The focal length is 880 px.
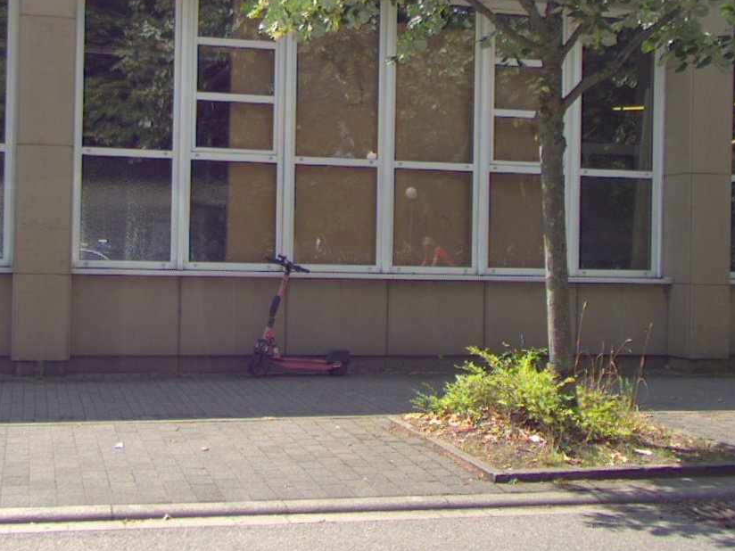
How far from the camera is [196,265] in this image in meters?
9.14

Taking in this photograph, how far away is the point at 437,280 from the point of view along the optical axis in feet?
33.7

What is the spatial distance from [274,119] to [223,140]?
1.97 ft

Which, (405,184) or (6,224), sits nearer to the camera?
(6,224)

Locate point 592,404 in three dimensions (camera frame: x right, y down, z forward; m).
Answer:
(1.59, 0.89, 6.87)

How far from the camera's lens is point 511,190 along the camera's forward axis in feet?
35.8

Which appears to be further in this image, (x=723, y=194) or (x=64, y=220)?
(x=723, y=194)

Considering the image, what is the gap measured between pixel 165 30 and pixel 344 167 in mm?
2482

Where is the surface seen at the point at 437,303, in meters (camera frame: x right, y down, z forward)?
(0.74, 0.29, 10.24)

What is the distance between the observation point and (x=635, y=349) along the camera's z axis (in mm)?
11286

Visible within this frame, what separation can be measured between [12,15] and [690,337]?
8345mm

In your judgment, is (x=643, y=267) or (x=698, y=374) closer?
(x=698, y=374)

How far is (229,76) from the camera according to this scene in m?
9.50

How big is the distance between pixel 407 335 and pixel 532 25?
13.9 feet

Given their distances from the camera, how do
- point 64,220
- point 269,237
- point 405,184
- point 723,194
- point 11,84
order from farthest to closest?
point 723,194, point 405,184, point 269,237, point 64,220, point 11,84

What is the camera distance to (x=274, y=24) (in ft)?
19.3

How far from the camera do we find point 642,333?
37.1ft

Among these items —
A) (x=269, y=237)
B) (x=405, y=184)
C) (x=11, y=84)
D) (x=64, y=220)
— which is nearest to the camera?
(x=11, y=84)

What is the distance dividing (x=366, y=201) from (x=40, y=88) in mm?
3852

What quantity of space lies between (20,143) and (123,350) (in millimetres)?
2331

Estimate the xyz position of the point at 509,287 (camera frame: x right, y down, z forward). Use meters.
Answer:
(1.57, 0.12, 10.58)

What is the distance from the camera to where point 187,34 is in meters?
9.19

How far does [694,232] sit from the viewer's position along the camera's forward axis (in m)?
11.1
